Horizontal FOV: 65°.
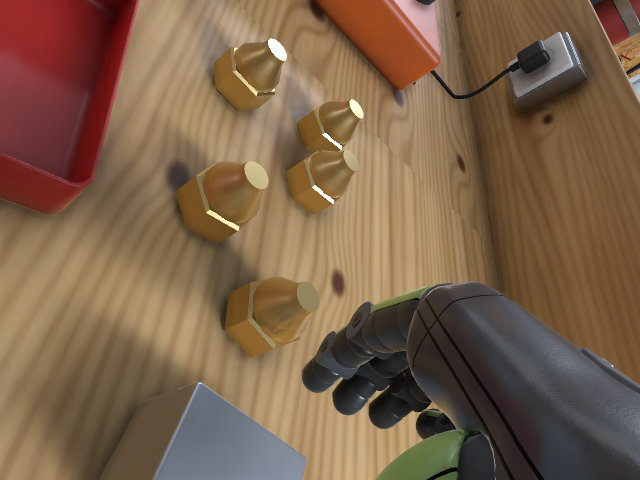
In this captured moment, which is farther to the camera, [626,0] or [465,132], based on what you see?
[626,0]

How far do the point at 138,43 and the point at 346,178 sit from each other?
0.171 metres

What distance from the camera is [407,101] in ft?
2.159

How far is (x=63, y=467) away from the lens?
206mm

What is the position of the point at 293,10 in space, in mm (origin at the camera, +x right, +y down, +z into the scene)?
(-27, -238, 518)

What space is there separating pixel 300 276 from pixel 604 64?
60.3 centimetres

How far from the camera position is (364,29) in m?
0.572

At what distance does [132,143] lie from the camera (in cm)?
29.7

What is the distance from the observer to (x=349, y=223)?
439mm

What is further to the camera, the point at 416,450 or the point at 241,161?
the point at 241,161

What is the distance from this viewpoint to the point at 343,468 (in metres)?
0.321

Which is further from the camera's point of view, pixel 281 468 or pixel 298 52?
pixel 298 52

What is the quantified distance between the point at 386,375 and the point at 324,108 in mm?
275

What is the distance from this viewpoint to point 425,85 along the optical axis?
738 mm

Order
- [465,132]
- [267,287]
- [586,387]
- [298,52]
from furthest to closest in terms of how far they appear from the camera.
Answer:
[465,132] → [298,52] → [267,287] → [586,387]

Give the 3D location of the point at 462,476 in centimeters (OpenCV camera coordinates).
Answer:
(2.5, 4.2, 8.9)

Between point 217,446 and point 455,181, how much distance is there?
54.6 centimetres

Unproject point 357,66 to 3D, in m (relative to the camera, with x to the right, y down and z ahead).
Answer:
(0.044, -0.203, 0.583)

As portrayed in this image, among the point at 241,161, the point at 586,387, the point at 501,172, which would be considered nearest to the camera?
the point at 586,387

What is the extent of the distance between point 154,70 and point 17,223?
151mm

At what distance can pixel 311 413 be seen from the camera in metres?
0.319

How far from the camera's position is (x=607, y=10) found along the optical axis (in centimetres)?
103.4

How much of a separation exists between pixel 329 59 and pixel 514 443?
0.508 metres
